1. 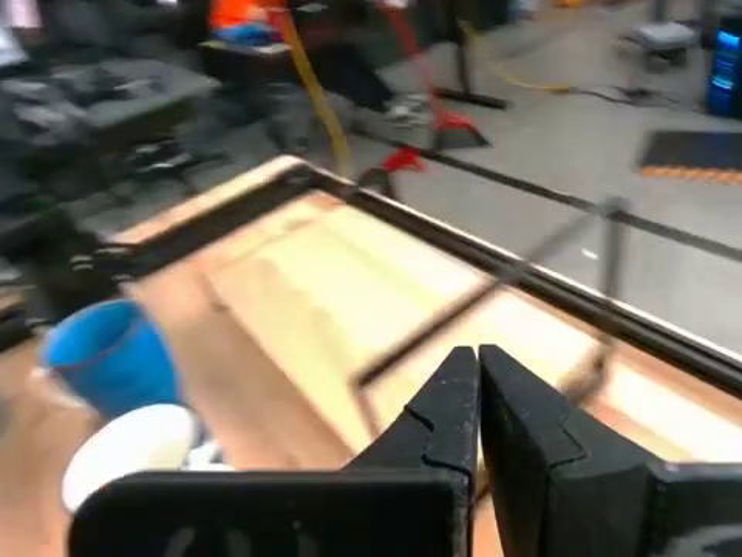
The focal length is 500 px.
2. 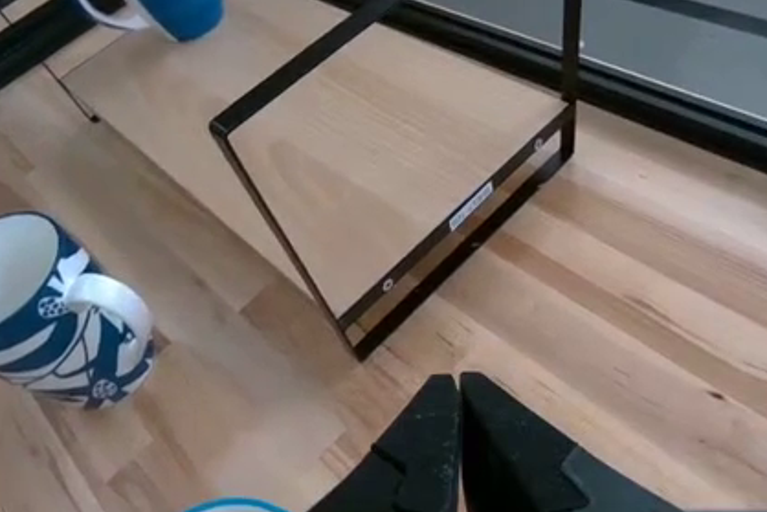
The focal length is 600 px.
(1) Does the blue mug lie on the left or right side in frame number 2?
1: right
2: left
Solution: 2
